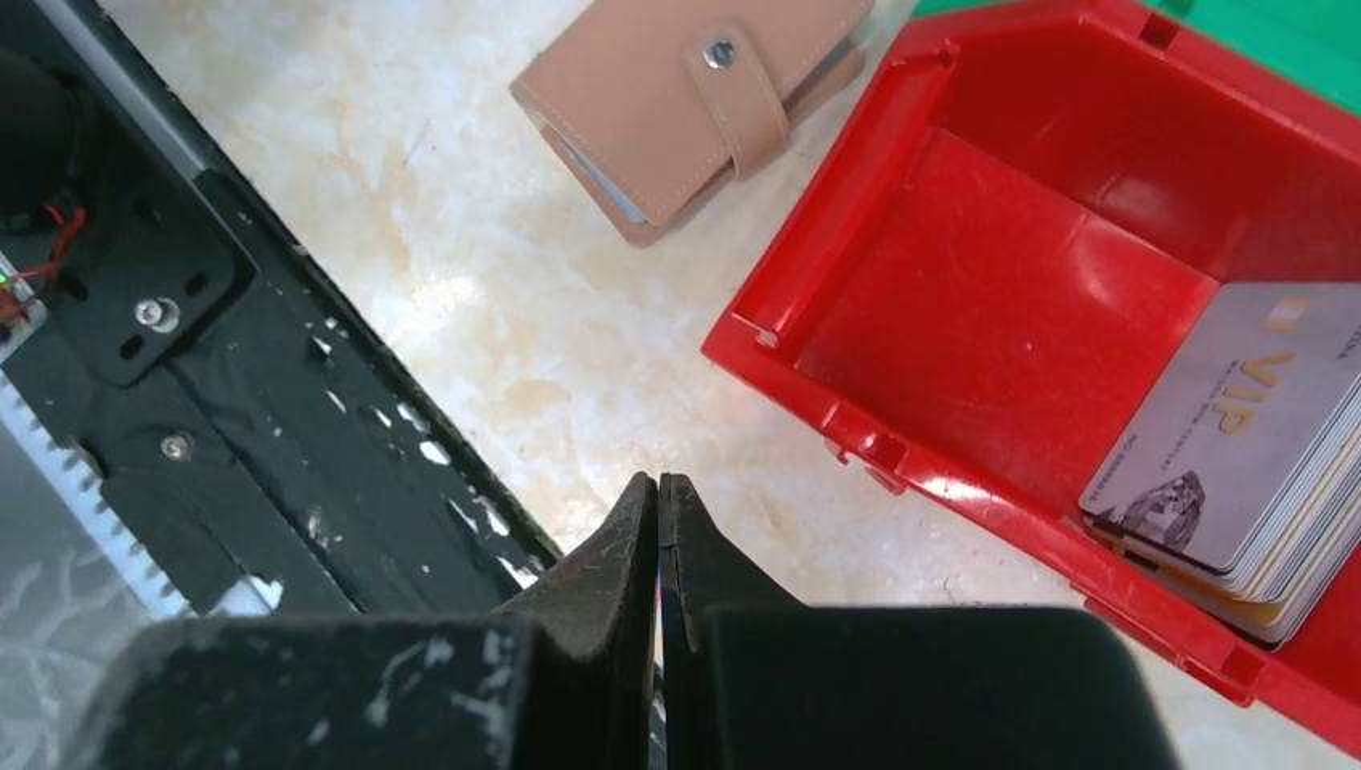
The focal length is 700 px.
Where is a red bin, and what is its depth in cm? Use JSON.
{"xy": [1079, 169], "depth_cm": 21.1}
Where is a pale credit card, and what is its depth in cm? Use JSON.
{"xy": [1198, 472], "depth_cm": 19.5}
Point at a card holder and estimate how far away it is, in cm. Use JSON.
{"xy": [668, 92], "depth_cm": 22.8}
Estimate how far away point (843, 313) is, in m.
0.24
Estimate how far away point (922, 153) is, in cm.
23.6
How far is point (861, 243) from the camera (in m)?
0.22
